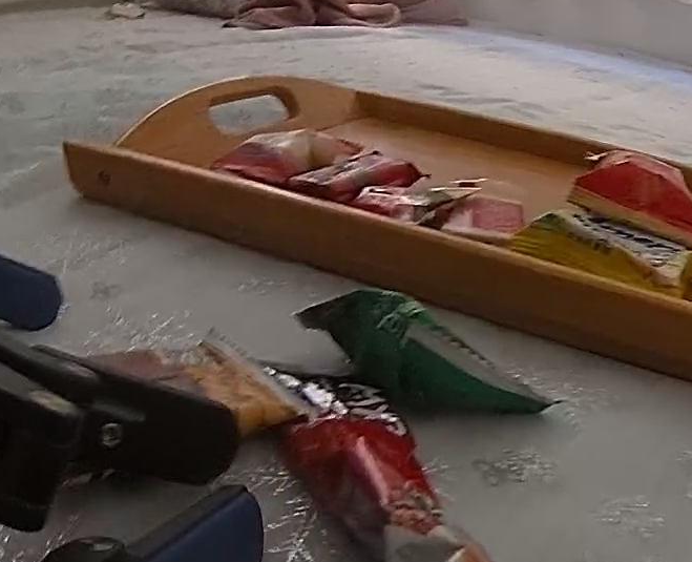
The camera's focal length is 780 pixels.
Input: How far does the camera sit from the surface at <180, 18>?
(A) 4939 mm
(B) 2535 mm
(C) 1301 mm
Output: (C) 1301 mm
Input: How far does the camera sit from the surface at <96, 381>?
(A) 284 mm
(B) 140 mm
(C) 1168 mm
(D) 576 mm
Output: (B) 140 mm
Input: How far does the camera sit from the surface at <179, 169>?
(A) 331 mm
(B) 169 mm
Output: (A) 331 mm
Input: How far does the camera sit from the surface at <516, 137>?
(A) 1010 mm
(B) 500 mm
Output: (B) 500 mm
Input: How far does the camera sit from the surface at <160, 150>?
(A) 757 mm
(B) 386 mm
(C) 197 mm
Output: (B) 386 mm
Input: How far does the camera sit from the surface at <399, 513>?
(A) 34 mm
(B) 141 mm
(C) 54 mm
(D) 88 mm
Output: (B) 141 mm
